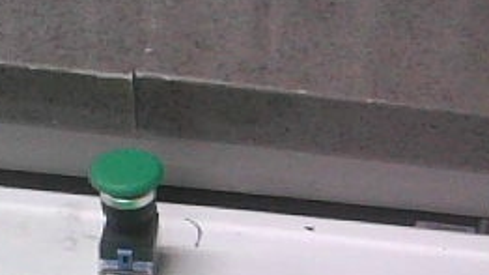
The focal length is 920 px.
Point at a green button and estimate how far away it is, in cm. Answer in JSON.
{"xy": [129, 171], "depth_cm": 48.3}
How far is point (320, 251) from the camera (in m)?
0.558
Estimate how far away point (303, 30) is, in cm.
58.8
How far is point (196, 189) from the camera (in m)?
0.590
